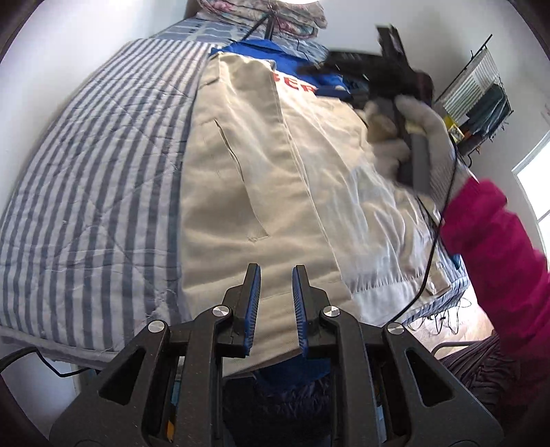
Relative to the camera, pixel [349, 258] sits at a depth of 214 millimeters.
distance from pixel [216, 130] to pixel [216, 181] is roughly 67 millimeters
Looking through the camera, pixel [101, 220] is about 149 millimeters away.
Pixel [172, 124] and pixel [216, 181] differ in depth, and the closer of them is pixel [216, 181].
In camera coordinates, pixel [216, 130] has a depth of 219 millimeters.
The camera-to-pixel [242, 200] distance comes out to 199 millimeters.
